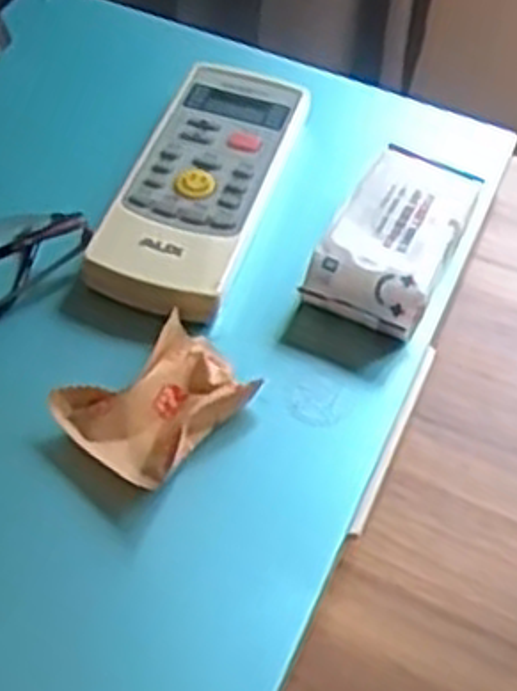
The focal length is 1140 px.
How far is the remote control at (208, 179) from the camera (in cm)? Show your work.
Opposite edges: (244, 73), (137, 311)
Physical size across the line of sight ≈ 10.7 cm
Size in the image = sqrt((244 - 137)^2 + (311 - 73)^2) = 261 px
Distance = focal length * physical size / size in the image = 1140 * 10.7 / 261 = 46.7 cm
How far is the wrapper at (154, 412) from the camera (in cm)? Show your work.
Opposite edges: (87, 457), (207, 341)
Physical size across the line of sight ≈ 5.7 cm
Size in the image = sqrt((207 - 87)^2 + (457 - 341)^2) = 167 px
Distance = focal length * physical size / size in the image = 1140 * 5.7 / 167 = 38.9 cm
